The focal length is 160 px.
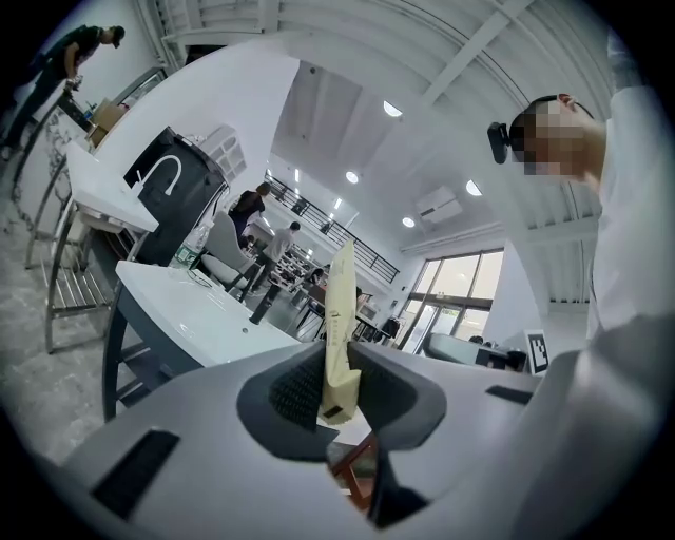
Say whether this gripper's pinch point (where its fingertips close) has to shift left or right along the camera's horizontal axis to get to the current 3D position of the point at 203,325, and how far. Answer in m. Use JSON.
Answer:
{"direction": "left", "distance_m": 0.360}

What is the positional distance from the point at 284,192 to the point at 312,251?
277.3 centimetres

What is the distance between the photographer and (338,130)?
4.156 meters

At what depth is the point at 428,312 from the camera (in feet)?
16.215

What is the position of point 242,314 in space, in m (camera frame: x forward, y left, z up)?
(0.554, 0.373, -0.183)

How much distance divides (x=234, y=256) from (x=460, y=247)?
6.596 metres

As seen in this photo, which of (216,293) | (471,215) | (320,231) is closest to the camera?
(216,293)

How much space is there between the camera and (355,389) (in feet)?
0.264

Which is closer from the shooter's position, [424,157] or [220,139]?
[220,139]

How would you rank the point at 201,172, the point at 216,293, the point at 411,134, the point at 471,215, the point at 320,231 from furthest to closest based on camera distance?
the point at 320,231, the point at 471,215, the point at 411,134, the point at 201,172, the point at 216,293

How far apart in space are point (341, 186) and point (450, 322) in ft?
20.614

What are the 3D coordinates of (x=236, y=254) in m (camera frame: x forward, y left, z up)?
(0.908, 0.638, 0.084)

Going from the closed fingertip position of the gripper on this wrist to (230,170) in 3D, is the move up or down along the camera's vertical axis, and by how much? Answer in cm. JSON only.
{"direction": "up", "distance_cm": 177.4}

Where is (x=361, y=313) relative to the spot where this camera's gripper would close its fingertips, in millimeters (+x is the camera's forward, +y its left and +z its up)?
(2603, -405, -752)

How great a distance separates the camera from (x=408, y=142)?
3.566 metres

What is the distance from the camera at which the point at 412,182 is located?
4608 millimetres

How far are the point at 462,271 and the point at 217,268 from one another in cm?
619.4

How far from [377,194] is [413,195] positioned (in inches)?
55.31

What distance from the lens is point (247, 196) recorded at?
1850 millimetres

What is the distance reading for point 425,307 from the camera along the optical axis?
5.190m

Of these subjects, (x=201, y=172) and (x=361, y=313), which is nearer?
(x=201, y=172)

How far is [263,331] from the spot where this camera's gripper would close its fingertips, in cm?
57.1

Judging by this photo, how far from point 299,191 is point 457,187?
5867 mm

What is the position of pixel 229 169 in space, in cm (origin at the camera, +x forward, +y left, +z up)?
(218.3, 187.6, 171.5)

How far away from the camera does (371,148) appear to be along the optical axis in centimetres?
427.9

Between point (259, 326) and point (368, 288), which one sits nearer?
point (259, 326)

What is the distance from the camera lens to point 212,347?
0.949 feet
